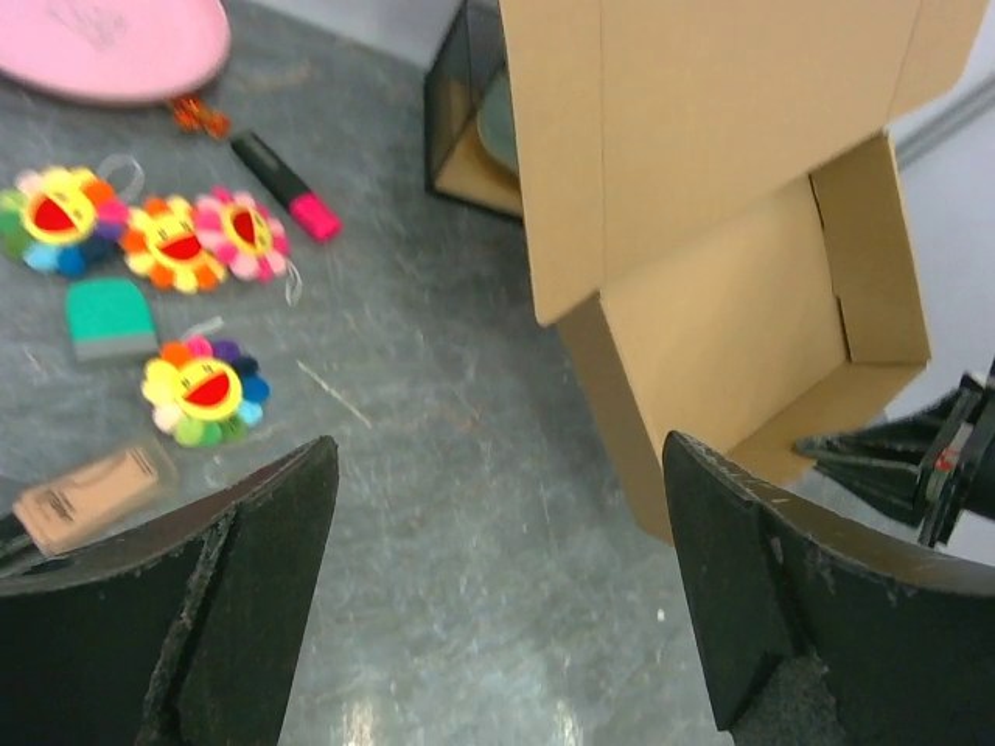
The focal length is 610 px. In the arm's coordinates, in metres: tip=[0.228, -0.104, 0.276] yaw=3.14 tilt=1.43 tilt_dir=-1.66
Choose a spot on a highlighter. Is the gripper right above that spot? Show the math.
Highlighter: pixel (274, 174)
Where the gripper would land: (280, 611)
Offset right in the picture ≈ -0.063 m
Offset up in the picture ≈ 0.310 m
Picture right, in the arm's axes = (cos(yaw), sin(yaw)) = (cos(3.14), sin(3.14)) = (-1.000, 0.002)
Picture up, in the arm's axes = (-sin(yaw), cos(yaw)) = (-0.002, -1.000)
Move = offset right × picture right + offset up × picture up = -0.063 × (-1.000, 0.002) + 0.310 × (-0.002, -1.000) = (0.062, -0.310) m
New position = tip + move = (0.228, -0.104) + (0.062, -0.310) = (0.290, -0.414) m
Distance to move = √(0.062² + (-0.310)²) = 0.316 m
Lined up (within 0.02 m)? 0.316 ≥ 0.02, so no
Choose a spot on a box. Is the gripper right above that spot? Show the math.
Box: pixel (720, 255)
Where the gripper would land: (280, 611)
Offset right in the picture ≈ 0.224 m
Offset up in the picture ≈ 0.226 m
Picture right, in the arm's axes = (cos(yaw), sin(yaw)) = (cos(3.14), sin(3.14)) = (-1.000, 0.002)
Picture up, in the arm's axes = (-sin(yaw), cos(yaw)) = (-0.002, -1.000)
Move = offset right × picture right + offset up × picture up = 0.224 × (-1.000, 0.002) + 0.226 × (-0.002, -1.000) = (-0.224, -0.226) m
New position = tip + move = (0.228, -0.104) + (-0.224, -0.226) = (0.004, -0.330) m
Distance to move = √((-0.224)² + (-0.226)²) = 0.318 m
Lined up (within 0.02 m)? 0.318 ≥ 0.02, so no
